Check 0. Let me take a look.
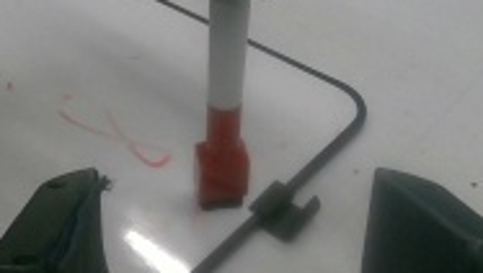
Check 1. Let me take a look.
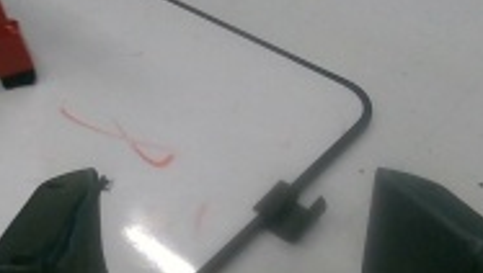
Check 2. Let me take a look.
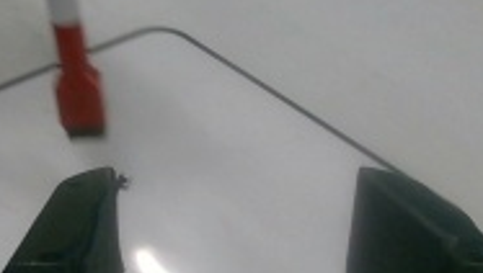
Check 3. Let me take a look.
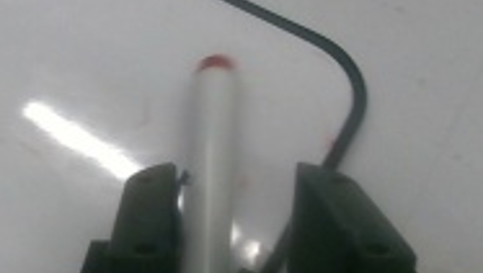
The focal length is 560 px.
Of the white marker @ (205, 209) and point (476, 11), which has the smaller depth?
the white marker @ (205, 209)
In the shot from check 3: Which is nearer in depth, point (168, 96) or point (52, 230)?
point (52, 230)
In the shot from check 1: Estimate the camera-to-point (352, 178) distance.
approximately 0.206 meters
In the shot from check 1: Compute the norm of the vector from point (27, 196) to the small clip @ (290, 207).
approximately 0.090 meters
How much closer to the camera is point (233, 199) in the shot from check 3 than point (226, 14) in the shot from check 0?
0.024 meters
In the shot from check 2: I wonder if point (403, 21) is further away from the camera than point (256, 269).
yes
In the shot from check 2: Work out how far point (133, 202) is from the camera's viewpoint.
approximately 0.219 meters
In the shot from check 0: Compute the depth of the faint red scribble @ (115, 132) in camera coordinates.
approximately 0.216 meters
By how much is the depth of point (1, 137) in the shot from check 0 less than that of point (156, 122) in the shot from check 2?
0.049 meters
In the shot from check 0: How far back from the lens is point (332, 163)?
approximately 0.214 meters
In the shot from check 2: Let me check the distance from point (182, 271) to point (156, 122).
approximately 0.084 meters
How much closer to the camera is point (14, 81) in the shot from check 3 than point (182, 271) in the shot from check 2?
0.066 meters
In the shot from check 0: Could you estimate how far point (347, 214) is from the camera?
approximately 0.196 meters
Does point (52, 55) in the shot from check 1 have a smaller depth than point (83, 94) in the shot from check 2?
no
